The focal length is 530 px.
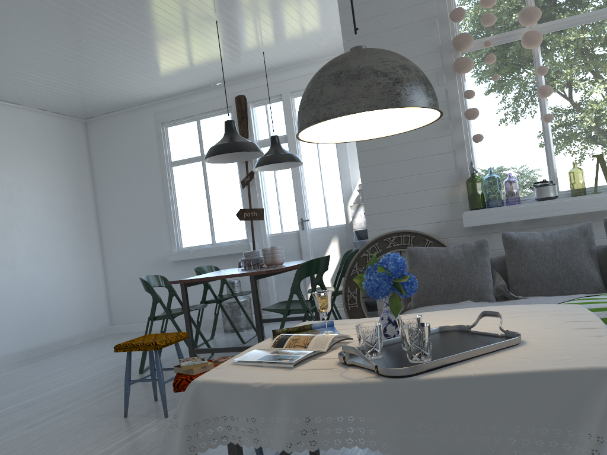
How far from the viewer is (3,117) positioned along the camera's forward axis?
7.48 m

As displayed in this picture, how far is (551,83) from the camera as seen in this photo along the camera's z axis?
14.2 feet

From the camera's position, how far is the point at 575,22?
167 inches

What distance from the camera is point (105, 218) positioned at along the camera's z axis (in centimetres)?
890

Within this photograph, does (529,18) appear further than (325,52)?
No

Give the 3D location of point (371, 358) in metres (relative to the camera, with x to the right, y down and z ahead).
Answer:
(0.24, 0.42, 1.82)

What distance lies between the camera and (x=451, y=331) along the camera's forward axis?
2.12 m

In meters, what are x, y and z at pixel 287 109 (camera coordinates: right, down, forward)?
(-0.24, -1.84, 7.62)

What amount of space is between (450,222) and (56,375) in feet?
15.1

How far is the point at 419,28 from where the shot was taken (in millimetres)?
4625

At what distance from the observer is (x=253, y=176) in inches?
299

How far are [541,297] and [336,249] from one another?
402 cm

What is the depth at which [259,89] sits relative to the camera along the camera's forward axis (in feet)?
25.5

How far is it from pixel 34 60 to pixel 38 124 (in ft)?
6.81

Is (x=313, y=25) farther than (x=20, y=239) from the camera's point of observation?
No

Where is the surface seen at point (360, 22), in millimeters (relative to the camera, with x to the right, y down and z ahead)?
(524, -1964, 4816)

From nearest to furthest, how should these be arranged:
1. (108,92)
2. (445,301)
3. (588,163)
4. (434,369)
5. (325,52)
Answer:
(434,369), (445,301), (588,163), (325,52), (108,92)

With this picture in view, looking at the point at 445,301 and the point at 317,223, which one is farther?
the point at 317,223

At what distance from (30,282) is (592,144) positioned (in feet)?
23.7

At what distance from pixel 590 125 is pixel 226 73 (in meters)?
4.98

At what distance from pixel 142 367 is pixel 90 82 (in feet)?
13.4

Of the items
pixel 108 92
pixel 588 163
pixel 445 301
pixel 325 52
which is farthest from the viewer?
pixel 108 92

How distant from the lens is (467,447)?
1.53 metres
